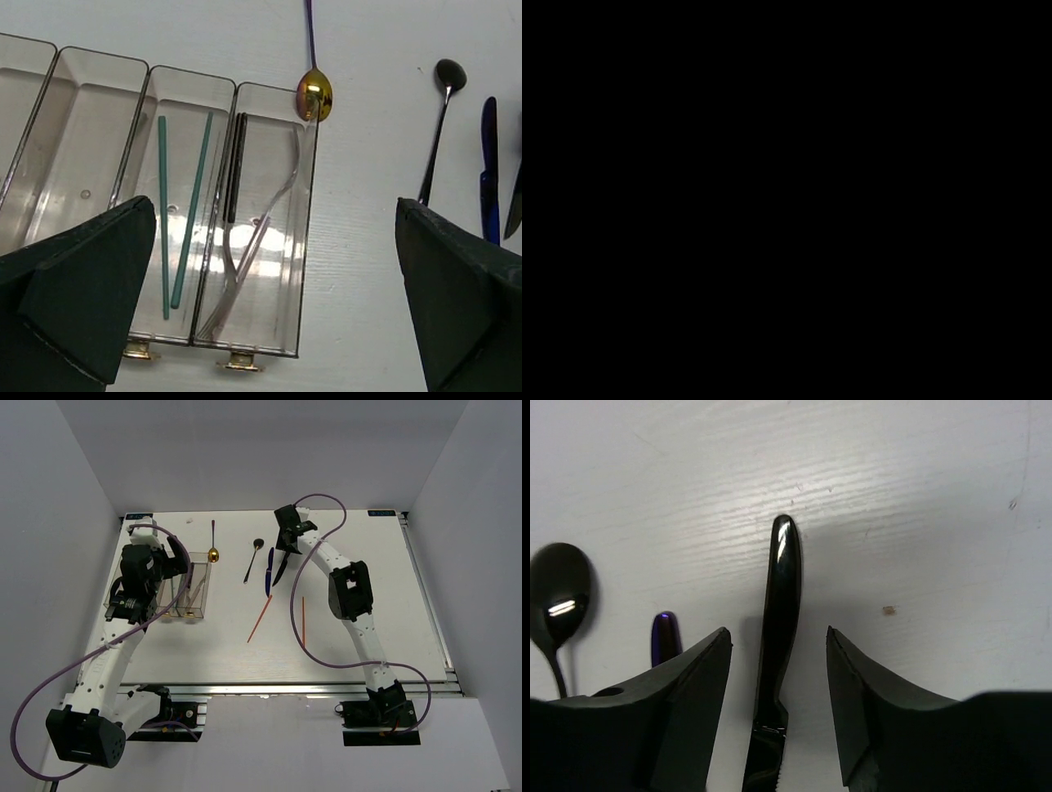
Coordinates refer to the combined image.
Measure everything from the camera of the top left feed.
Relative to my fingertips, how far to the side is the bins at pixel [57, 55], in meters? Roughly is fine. Left 0.20m.
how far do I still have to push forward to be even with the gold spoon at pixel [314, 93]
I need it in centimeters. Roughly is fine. 26cm.
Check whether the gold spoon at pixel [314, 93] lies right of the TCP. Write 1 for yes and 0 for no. 1
